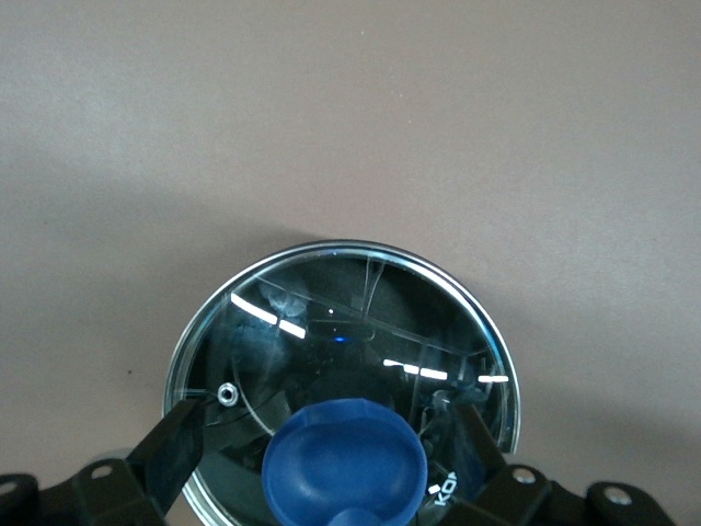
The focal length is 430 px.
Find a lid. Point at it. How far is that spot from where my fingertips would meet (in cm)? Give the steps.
Where the fingertips would meet: pixel (327, 428), depth ≈ 16.4 cm
Lid: pixel (326, 320), depth ≈ 24.0 cm
Ahead = object depth − fingertip depth = 24.0 − 16.4 = 7.6 cm
Right of the fingertips ≈ -0.5 cm
Down from the fingertips ≈ -3.2 cm
Distance = √(ahead² + right² + down²) = √(7.6² + (-0.5)² + (-3.2)²) = 8.3 cm
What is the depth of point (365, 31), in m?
0.268
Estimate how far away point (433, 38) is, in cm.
26.8
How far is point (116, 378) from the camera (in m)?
0.288
